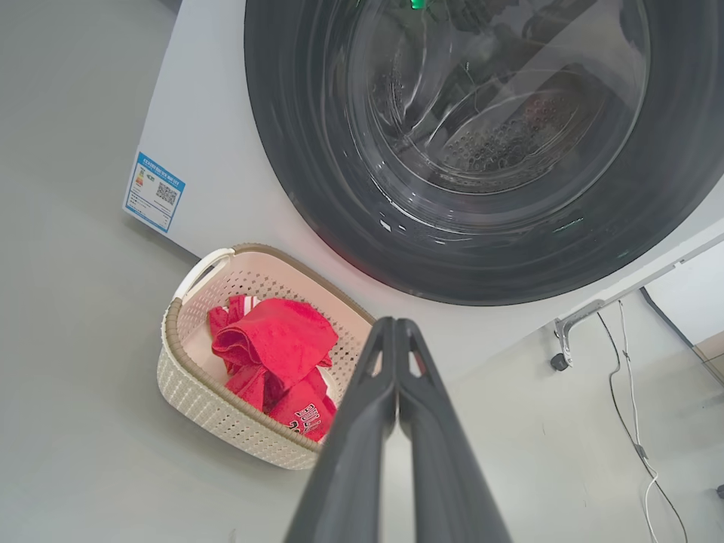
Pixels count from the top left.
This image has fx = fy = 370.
> Estimate how far from the lens the door at 299,182 is. In inches, please.
16.4 in
> If I'm looking through this camera, how far away is the clothes at 277,338? In inches, please.
17.4 in
> The point at 174,130 is it farther from camera than the basket at 209,407?
yes
> Would the point at 421,118 be more than 7 in from the camera in this shot?
yes
> Next: depth of the point at 662,339 minus depth of the point at 528,35. In inches, please.
78.9 in
> Is the point at 47,467 more in the foreground than the point at 103,349?
yes
> camera to the point at 333,75 distance pls
In inches, please.
14.9 in
